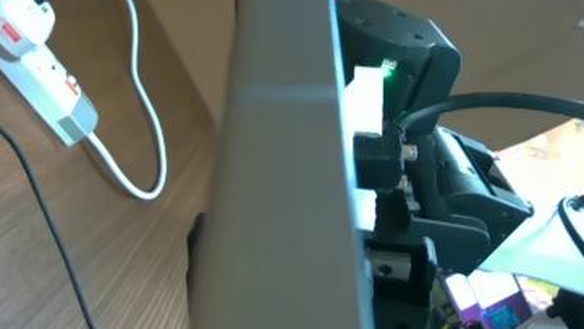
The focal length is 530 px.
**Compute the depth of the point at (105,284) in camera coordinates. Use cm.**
~48.7 cm

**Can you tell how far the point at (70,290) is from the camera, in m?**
~0.440 m

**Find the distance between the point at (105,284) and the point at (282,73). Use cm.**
~45.3 cm

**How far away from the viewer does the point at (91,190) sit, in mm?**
~525 mm

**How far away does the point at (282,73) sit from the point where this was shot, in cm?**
~8.6 cm

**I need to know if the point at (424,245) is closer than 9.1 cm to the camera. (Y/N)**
N

